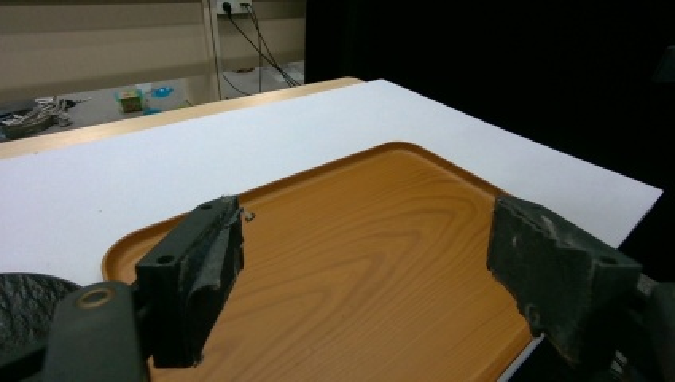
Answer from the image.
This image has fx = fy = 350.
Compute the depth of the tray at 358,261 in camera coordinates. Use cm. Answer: 30.2 cm
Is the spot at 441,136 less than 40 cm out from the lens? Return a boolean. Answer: false
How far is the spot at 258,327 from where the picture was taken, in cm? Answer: 24.4 cm
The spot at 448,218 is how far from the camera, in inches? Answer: 14.1 in
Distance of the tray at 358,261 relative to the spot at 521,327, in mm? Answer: 135 mm
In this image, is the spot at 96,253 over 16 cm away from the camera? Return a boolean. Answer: true
